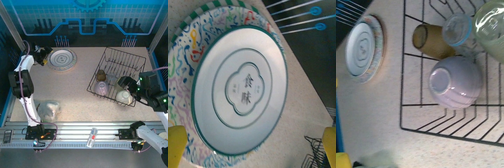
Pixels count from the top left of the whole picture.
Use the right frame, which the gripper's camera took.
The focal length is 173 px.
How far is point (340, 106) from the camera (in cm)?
80.5
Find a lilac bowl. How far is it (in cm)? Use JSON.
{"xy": [455, 81], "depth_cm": 31.4}
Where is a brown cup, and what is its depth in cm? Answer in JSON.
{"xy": [428, 41], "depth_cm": 34.0}
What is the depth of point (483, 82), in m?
0.367
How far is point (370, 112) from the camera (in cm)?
64.1
